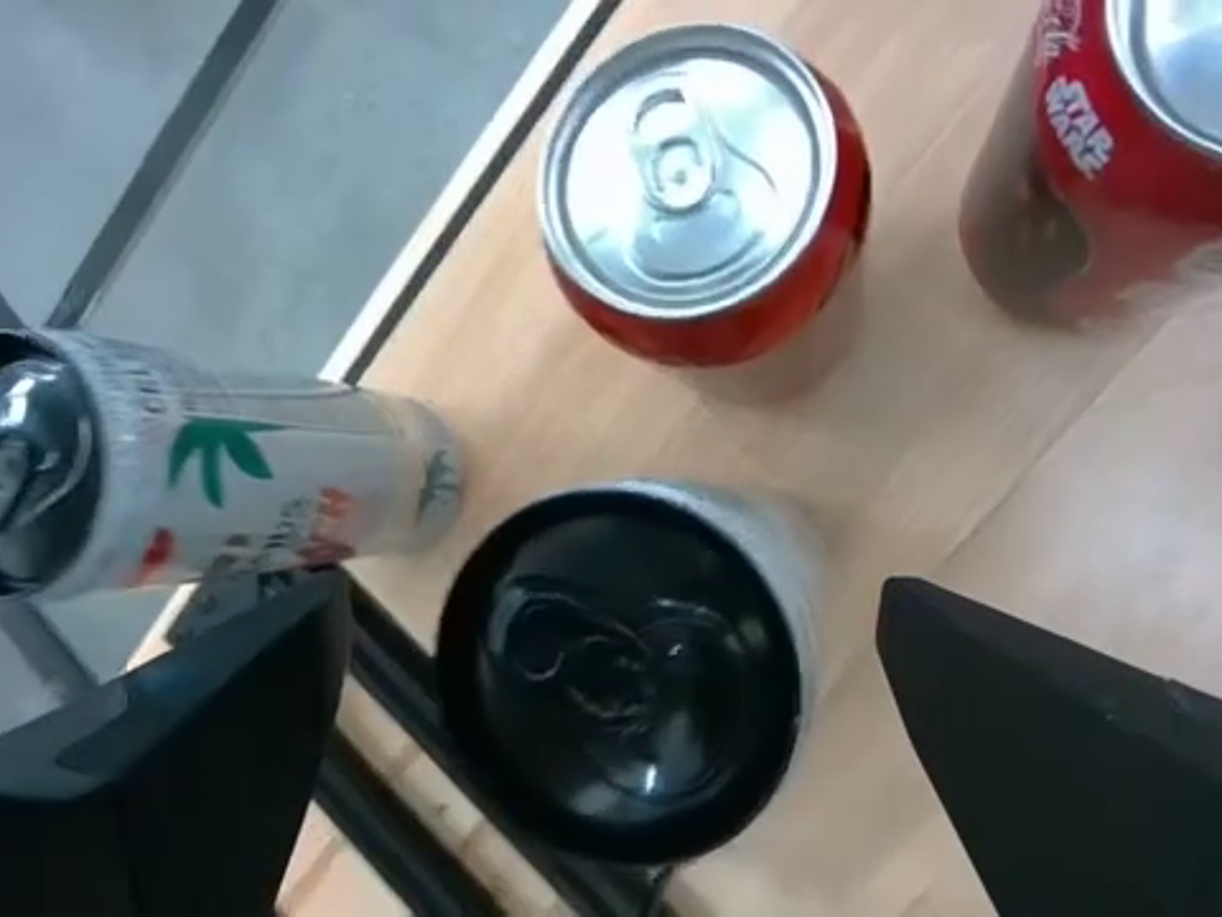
If the arm adds an item to the right end of the row formed by the red can at pixel (706, 156) and the white palm-printed slim can at pixel (118, 469), which one does it go next to, the white palm-printed slim can at pixel (118, 469) or the red can at pixel (706, 156)? Return JSON.
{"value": "the red can"}
Which side of the photo, bottom or top, should a crop start from so that the white palm-printed slim can at pixel (118, 469) disappears before the red can at pixel (706, 156)? Return JSON.
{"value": "bottom"}
If the white palm-printed slim can at pixel (118, 469) stays put and the red can at pixel (706, 156) is nudged sideways toward it, is the red can at pixel (706, 156) nudged right or left? Return JSON.
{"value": "left"}
If the photo were a map with north at the top, would the red can at pixel (706, 156) be north of the white palm-printed slim can at pixel (118, 469)? Return JSON.
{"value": "yes"}
